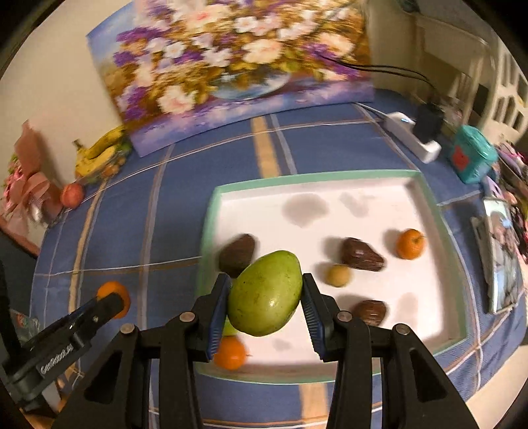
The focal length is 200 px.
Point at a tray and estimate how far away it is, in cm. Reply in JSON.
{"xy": [303, 215], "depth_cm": 25.0}
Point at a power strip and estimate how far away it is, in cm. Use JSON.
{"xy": [398, 124], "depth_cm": 27.5}
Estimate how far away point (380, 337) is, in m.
0.063
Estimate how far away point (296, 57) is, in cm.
29.5
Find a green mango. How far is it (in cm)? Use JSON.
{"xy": [264, 295], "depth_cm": 9.2}
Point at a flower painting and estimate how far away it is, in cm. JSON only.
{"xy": [182, 69], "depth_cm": 29.1}
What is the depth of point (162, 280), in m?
0.245
